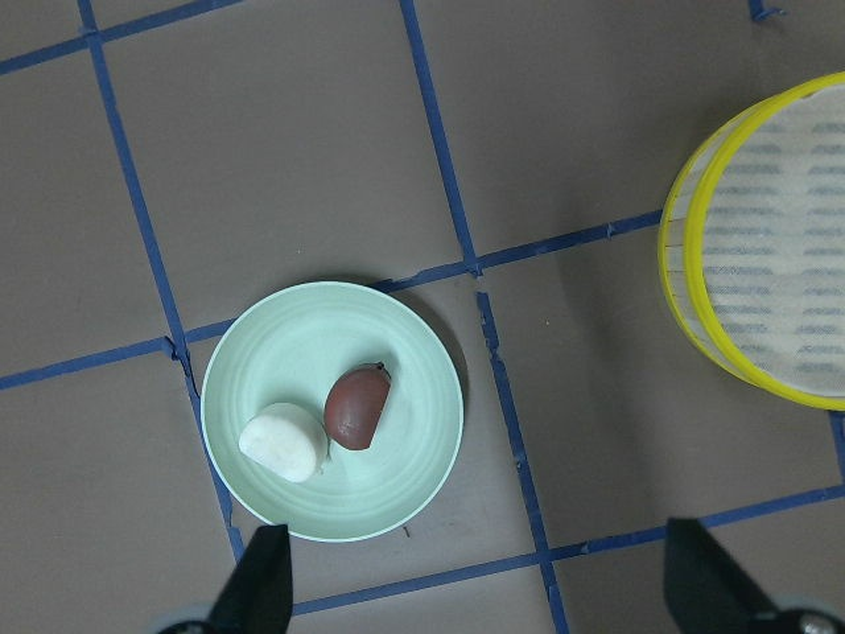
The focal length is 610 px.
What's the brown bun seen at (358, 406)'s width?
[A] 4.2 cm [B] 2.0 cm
[A]
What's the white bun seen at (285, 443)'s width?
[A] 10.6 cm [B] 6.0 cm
[B]
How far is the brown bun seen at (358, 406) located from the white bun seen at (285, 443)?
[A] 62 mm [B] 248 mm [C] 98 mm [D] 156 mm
[A]
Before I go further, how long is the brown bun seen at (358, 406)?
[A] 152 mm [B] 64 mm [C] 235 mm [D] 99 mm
[B]
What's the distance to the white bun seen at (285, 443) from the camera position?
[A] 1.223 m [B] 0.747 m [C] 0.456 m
[C]
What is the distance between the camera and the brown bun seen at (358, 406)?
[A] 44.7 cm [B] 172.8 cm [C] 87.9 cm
[A]
